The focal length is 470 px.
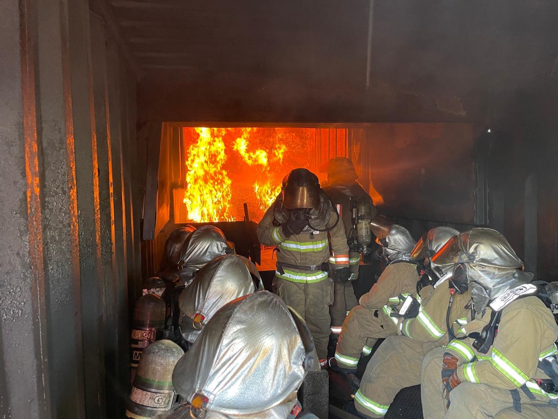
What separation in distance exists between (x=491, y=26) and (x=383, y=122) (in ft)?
4.90

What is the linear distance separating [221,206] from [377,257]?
728cm

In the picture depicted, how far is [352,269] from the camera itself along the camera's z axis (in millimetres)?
6090

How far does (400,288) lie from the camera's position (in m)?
4.38

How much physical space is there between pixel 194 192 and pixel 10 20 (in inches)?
374

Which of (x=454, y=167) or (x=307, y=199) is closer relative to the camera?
(x=307, y=199)

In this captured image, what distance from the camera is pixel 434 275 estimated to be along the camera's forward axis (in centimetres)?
405

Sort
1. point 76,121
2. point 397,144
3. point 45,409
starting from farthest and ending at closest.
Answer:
1. point 397,144
2. point 76,121
3. point 45,409

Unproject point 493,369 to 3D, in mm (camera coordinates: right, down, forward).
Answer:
(1284, 954, 2791)

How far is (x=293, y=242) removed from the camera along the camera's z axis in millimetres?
5172

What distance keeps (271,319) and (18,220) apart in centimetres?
102

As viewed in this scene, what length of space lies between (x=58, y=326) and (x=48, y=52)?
4.17 ft

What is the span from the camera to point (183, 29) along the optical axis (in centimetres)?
415

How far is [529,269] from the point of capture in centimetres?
518

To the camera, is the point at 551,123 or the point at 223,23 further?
the point at 551,123

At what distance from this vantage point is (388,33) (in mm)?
4461

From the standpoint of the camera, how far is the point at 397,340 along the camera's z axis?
4.09m

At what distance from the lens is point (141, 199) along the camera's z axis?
545 cm

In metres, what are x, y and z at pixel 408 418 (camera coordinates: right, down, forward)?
(1.12, 1.80, 4.02)

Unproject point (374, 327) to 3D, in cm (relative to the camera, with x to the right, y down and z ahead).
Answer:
(93, 114, 455)

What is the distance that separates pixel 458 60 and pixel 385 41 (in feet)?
3.02

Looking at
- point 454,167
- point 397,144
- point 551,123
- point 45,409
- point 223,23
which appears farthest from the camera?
point 397,144

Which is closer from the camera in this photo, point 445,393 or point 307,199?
point 445,393
